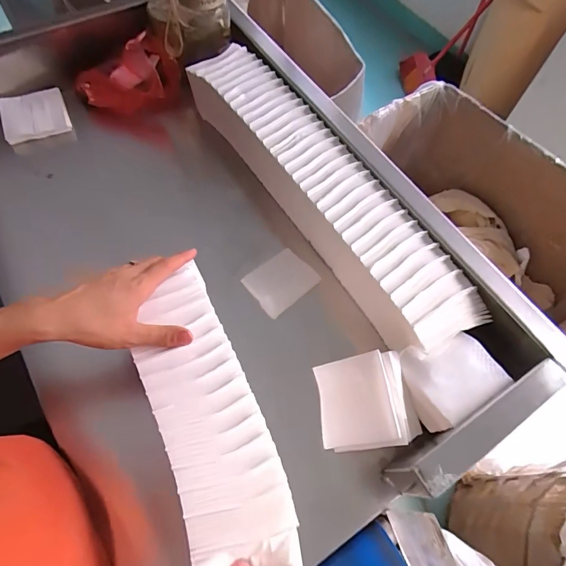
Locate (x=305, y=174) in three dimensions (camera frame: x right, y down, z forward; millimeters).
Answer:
(31, -149, 539)

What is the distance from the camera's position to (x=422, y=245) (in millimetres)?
490

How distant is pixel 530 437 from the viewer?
1.024 meters

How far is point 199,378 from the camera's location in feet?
1.307

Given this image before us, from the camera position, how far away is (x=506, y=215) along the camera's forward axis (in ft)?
3.092

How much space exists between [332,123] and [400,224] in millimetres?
187

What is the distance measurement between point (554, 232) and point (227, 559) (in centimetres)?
89.8

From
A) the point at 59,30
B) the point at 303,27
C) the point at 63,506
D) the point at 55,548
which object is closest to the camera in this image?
the point at 55,548

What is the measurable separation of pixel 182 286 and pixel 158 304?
3.3cm

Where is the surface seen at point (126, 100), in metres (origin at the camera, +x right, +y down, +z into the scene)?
(-0.274, -0.319, 0.685)

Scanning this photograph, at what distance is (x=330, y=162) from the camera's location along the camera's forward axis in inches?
21.51

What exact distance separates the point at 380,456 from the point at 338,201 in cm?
32.3

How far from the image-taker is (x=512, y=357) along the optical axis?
46.4 cm

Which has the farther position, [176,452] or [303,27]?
[303,27]

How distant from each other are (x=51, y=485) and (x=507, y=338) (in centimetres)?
50.1

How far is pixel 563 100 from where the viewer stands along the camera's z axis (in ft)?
4.508

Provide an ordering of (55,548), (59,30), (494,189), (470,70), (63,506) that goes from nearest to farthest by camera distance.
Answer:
(55,548) → (63,506) → (59,30) → (494,189) → (470,70)

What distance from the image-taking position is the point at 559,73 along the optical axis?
1.348m

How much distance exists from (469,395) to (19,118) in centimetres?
78.8

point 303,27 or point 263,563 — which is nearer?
point 263,563

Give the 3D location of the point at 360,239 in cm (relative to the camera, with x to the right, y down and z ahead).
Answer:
(9.7, -5.4, 48.8)

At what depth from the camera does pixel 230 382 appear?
40.0cm

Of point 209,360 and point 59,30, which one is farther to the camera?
point 59,30
